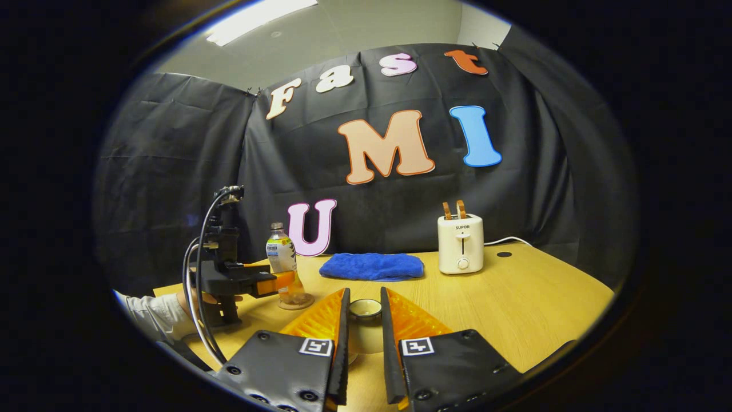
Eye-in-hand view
Farther one, the bottle at (281, 252) or the white toaster at (460, 243)?
white toaster
Farther one, the spot at (428, 237) or the folded blue cloth at (372, 266)?
spot at (428, 237)
Farther one, the spot at (324, 125) or the spot at (444, 114)?
spot at (324, 125)
Farther one, the spot at (385, 78) or the spot at (464, 135)?
spot at (385, 78)
